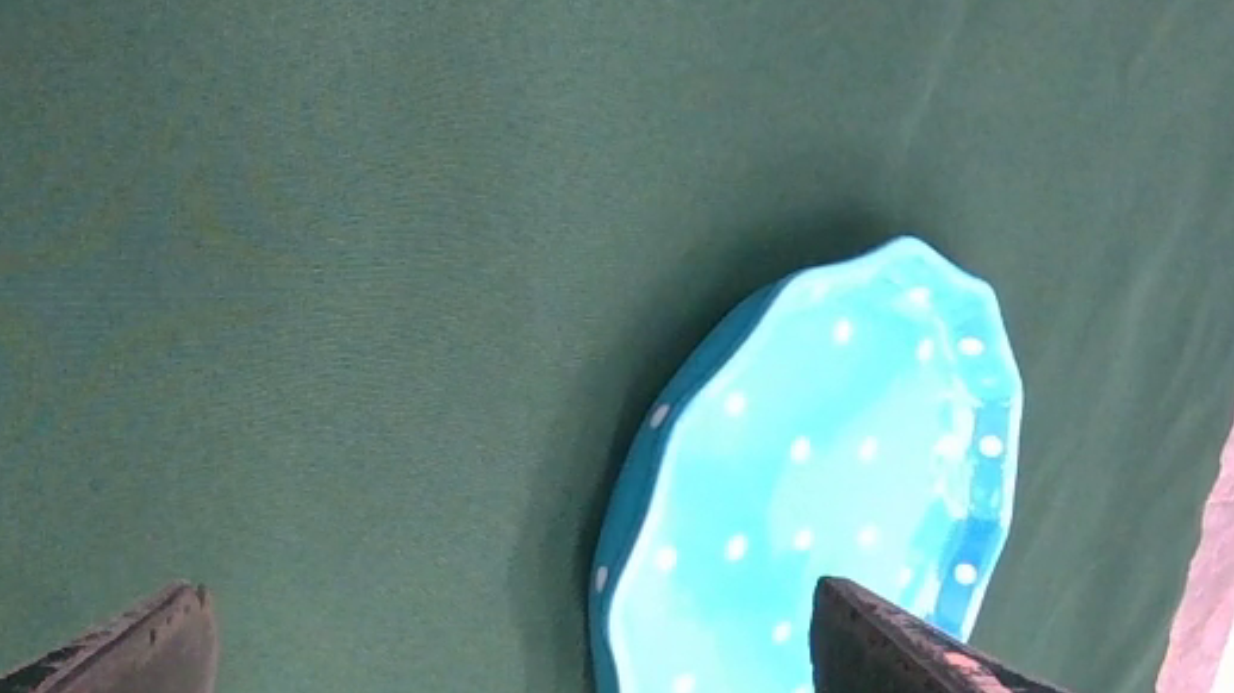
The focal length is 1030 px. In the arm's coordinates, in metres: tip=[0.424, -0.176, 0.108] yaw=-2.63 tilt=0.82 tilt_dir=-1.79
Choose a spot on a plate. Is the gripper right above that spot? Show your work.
Plate: pixel (823, 448)
Spot straight below the gripper: (259, 461)
Gap right in the picture ≈ 0.184 m
Gap up in the picture ≈ -0.028 m
Picture right, in the arm's axes = (cos(yaw), sin(yaw)) = (cos(-2.63), sin(-2.63)) = (-0.872, -0.490)
Picture up, in the arm's axes = (-sin(yaw), cos(yaw)) = (0.490, -0.872)
Move = gap right × picture right + gap up × picture up = 0.184 × (-0.872, -0.490) + (-0.028) × (0.490, -0.872) = (-0.174, -0.066) m
Target = tip + move = (0.424, -0.176) + (-0.174, -0.066) = (0.250, -0.242) m
Distance to move = √((-0.174)² + (-0.066)²) = 0.186 m
Lined up (within 0.02 m)? 0.186 ≥ 0.02, so no
